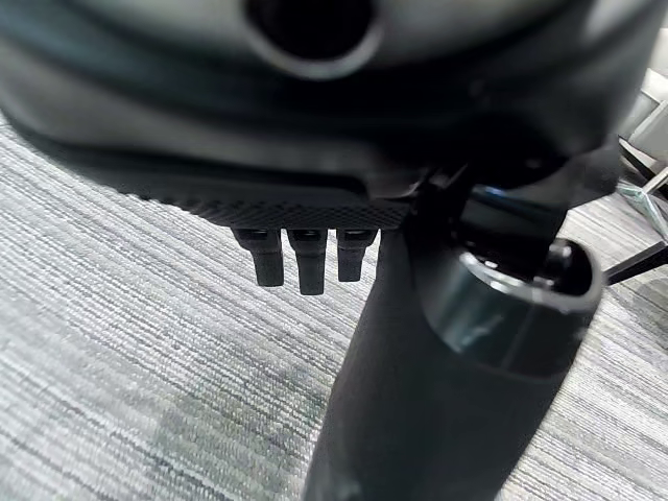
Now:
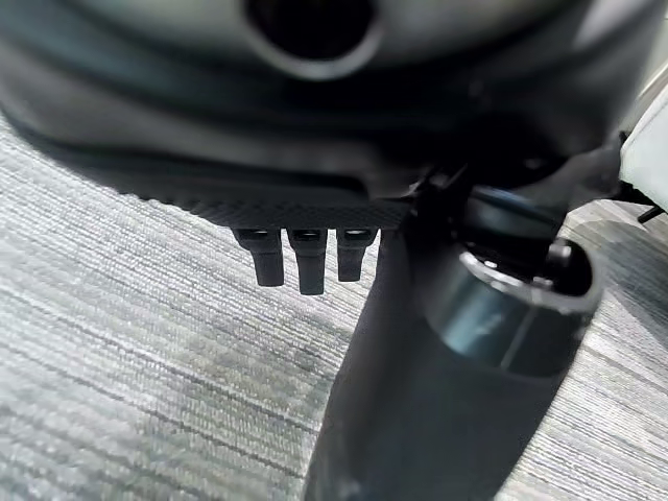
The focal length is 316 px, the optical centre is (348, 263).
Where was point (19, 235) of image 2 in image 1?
[82, 332]
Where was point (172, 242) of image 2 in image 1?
[227, 333]
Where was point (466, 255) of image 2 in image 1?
on the gripper
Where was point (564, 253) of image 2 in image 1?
on the gripper
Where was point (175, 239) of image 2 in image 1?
[230, 329]
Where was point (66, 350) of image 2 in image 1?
[118, 474]
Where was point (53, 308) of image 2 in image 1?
[109, 421]
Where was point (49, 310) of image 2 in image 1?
[105, 424]
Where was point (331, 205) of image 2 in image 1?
on the gripper
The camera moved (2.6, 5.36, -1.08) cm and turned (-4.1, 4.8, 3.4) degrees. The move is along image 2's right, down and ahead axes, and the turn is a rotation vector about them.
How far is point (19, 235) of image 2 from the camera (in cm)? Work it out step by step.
In image 1: (82, 332)
Lens distortion: small
Without the rotation = (82, 332) rotated by (4.1, -4.8, -3.4) degrees = (42, 330)
Shift in y = 330 − 235 = 95 px
Pixels from centre = 330 − 263 = 67 px
Depth = (focal length × move down − pixels from centre × move ahead) ÷ shift = (316 × 5.36 − 67 × (-1.08)) ÷ 95 = (1693.76 − (-72.36)) ÷ 95 = 1766.12 ÷ 95 = 18.6 cm
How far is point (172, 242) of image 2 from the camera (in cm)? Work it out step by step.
In image 1: (227, 333)
Lens distortion: small
Without the rotation = (227, 333) rotated by (4.1, -4.8, -3.4) degrees = (201, 320)
Shift in y = 320 − 242 = 78 px
Pixels from centre = 320 − 263 = 57 px
Depth = (focal length × move down − pixels from centre × move ahead) ÷ shift = (316 × 5.36 − 57 × (-1.08)) ÷ 78 = (1693.76 − (-61.56)) ÷ 78 = 1755.32 ÷ 78 = 22.5 cm
